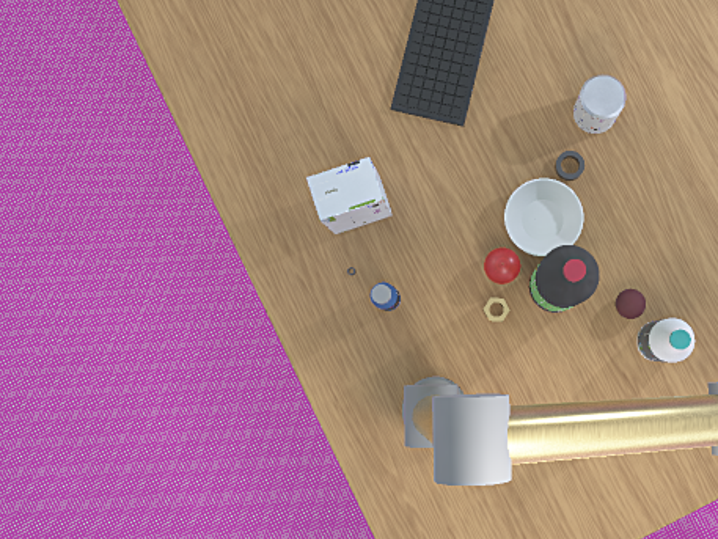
- What's the depth of the bottle at column 665, row 340 in this frame? [m]
= 1.37
- Camera distance of the keyboard at column 456, row 0? [m]
= 1.60
- the camera and the spot at column 13, row 99 more than 2 metres apart? (yes/no)
= yes
- the camera and the can at column 599, row 104 more than 0.79 metres apart? (yes/no)
= yes
- What's the depth of the box at column 349, row 195 in this frame? [m]
= 1.44
- The spot at column 454, row 403 is how far from the camera? [m]
= 0.96
- Would you say the spot at column 434, row 43 sits under 2 metres away from the camera? (yes/no)
= yes
